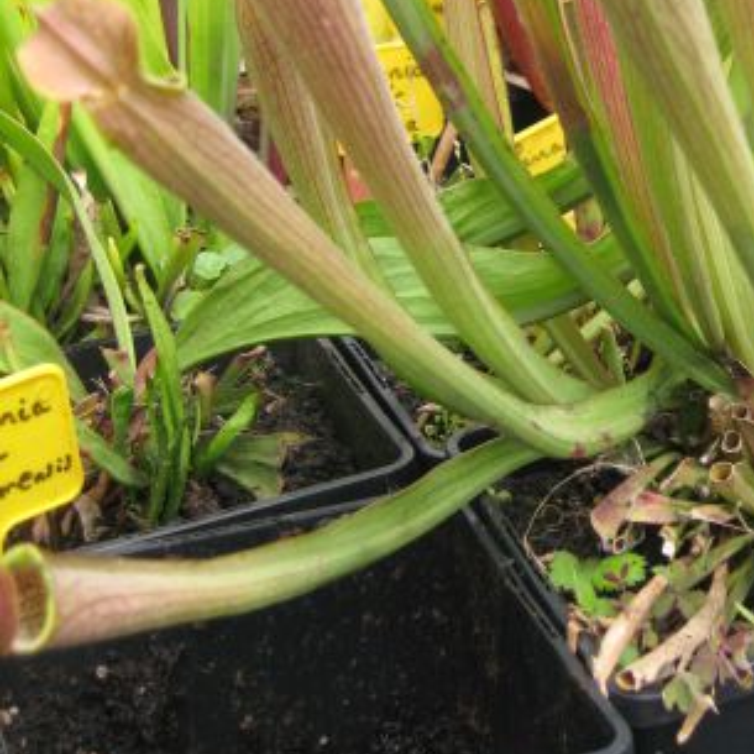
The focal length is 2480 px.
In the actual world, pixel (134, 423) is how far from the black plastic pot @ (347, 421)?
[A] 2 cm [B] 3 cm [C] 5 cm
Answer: [C]
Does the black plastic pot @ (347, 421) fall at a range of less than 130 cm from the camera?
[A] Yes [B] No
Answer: [A]
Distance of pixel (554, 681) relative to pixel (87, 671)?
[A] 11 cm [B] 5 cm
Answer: [A]
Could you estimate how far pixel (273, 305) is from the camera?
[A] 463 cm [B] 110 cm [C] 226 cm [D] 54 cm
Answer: [D]
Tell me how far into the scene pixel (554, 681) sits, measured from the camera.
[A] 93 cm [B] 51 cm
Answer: [B]
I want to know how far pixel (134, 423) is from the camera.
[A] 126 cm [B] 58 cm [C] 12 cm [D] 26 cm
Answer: [B]
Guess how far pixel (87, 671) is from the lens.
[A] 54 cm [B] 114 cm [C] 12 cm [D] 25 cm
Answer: [A]
